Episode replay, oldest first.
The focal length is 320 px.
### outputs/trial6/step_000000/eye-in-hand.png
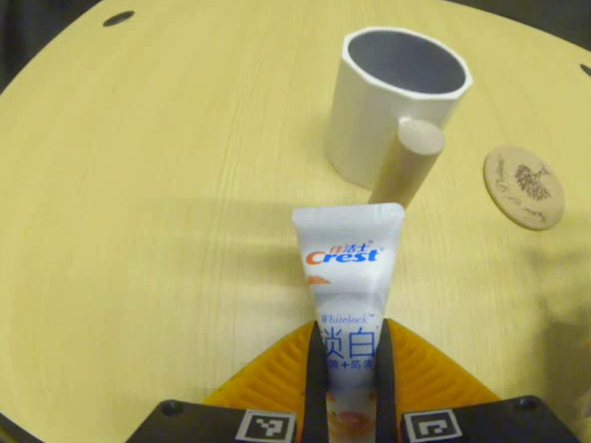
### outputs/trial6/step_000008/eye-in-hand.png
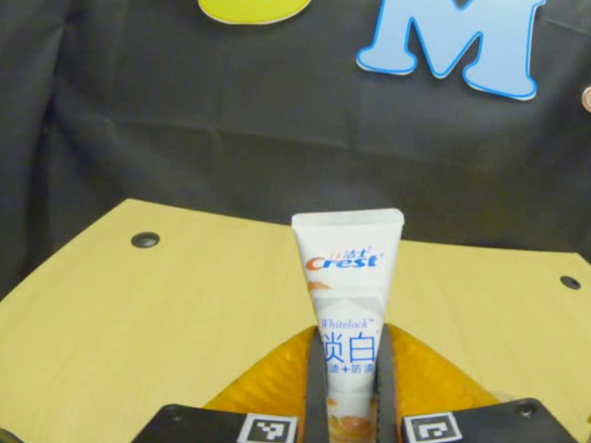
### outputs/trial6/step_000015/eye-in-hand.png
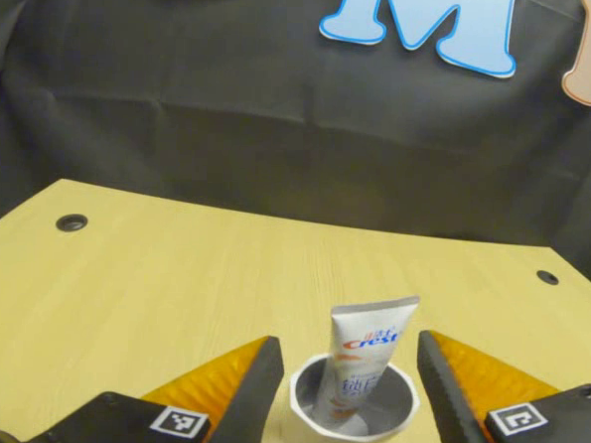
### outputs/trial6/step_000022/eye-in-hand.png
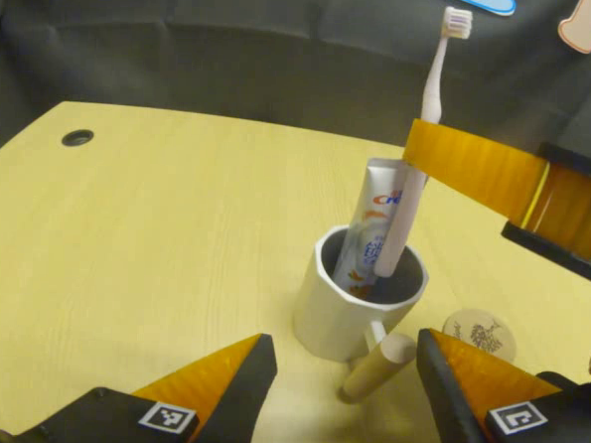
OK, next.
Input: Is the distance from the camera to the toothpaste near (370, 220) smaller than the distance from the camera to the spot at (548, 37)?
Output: yes
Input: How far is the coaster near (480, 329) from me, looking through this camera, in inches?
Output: about 11.9 in
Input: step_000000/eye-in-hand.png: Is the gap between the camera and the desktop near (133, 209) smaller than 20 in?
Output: yes
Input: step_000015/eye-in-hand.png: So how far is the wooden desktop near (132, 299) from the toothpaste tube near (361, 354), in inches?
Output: about 11.4 in
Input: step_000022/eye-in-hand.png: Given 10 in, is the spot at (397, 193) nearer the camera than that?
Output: yes
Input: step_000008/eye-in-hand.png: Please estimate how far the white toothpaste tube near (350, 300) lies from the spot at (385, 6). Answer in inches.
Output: about 23.2 in
